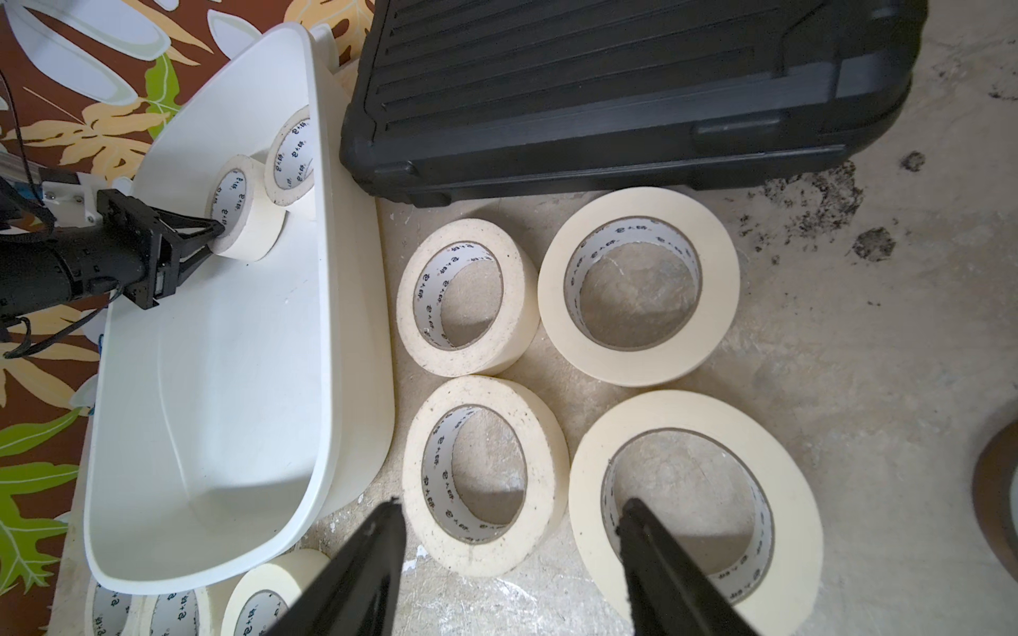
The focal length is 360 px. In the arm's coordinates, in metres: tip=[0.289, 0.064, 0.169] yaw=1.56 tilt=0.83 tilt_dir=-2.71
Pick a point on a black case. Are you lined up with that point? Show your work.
Black case: pixel (510, 98)
Spot straight below the gripper: (601, 469)
Error right in the picture ≈ -0.035 m
Error up in the picture ≈ 0.215 m
Picture right, in the arm's axes = (cos(yaw), sin(yaw)) = (cos(1.56), sin(1.56)) = (0.011, 1.000)
Picture up, in the arm's axes = (-sin(yaw), cos(yaw)) = (-1.000, 0.011)
Move = error right * picture right + error up * picture up = -0.035 * (0.011, 1.000) + 0.215 * (-1.000, 0.011) = (-0.215, -0.033) m
New position = tip + move = (0.289, 0.064) + (-0.215, -0.033) = (0.074, 0.031) m
Distance to move = sqrt((-0.215)^2 + (-0.033)^2) = 0.218 m
Lined up (within 0.02 m)? 0.218 >= 0.02, so no
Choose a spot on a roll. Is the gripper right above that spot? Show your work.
Roll: pixel (479, 548)
Spot straight below the gripper: (601, 469)
Error right in the picture ≈ -0.079 m
Error up in the picture ≈ -0.048 m
Picture right, in the arm's axes = (cos(yaw), sin(yaw)) = (cos(1.56), sin(1.56)) = (0.011, 1.000)
Picture up, in the arm's axes = (-sin(yaw), cos(yaw)) = (-1.000, 0.011)
Move = error right * picture right + error up * picture up = -0.079 * (0.011, 1.000) + (-0.048) * (-1.000, 0.011) = (0.047, -0.080) m
New position = tip + move = (0.289, 0.064) + (0.047, -0.080) = (0.336, -0.016) m
Distance to move = sqrt(0.047^2 + (-0.080)^2) = 0.093 m
Lined up (within 0.02 m)? 0.093 >= 0.02, so no
